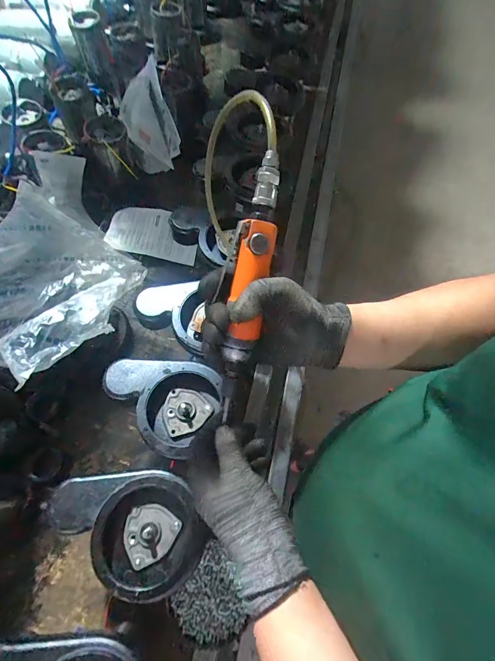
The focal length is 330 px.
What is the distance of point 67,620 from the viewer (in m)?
0.515

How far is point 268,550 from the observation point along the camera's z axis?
281 millimetres

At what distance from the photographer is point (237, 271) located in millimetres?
328

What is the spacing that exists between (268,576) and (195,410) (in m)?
0.247

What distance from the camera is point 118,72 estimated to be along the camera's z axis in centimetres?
91.6

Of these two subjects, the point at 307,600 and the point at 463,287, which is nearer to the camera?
the point at 307,600

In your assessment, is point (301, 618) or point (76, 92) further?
point (76, 92)

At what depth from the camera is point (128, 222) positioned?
800 mm

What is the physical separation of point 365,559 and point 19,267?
589 millimetres

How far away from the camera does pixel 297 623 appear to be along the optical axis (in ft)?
0.836

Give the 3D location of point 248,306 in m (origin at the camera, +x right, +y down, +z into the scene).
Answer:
(0.001, -0.022, 0.302)

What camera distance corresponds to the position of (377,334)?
0.359 meters

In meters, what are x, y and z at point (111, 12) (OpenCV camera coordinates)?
(-0.454, -1.058, 1.108)

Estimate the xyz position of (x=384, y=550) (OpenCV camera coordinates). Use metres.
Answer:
(0.106, 0.170, 0.258)

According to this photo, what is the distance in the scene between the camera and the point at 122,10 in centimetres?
123.0

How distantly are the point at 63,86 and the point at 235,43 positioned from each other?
2.726 feet

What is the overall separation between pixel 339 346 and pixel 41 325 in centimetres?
40.7

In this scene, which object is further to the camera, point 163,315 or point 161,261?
point 161,261

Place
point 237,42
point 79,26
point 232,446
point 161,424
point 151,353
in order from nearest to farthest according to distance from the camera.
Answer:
point 232,446
point 161,424
point 151,353
point 79,26
point 237,42

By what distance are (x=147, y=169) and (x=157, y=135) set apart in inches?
3.43

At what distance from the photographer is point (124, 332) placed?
0.697 m

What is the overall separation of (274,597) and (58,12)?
1564 millimetres

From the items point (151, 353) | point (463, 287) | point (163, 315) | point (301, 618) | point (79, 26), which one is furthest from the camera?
point (79, 26)
